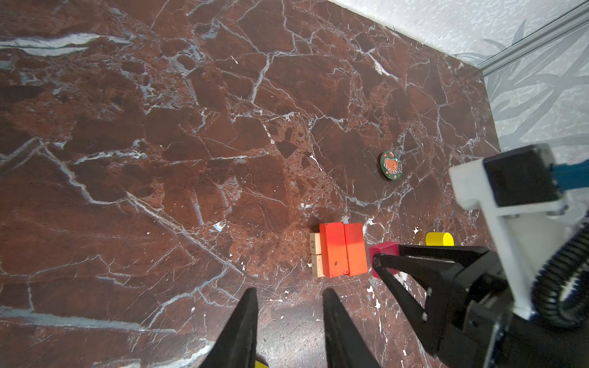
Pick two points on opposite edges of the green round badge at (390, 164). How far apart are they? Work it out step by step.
True span: about 4.8 cm
Edges: (389, 151), (392, 179)
Span in the image = sqrt((392 - 389)^2 + (179 - 151)^2) = 28 px
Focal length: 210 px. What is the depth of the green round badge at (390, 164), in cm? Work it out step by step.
Distance = focal length * true span / span in the image = 210 * 4.8 / 28 = 36.0 cm
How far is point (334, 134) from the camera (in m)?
0.326
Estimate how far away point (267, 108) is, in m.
0.283
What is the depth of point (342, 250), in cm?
26.0
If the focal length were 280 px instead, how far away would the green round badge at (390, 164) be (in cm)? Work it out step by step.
Distance = focal length * true span / span in the image = 280 * 4.8 / 28 = 48.0 cm
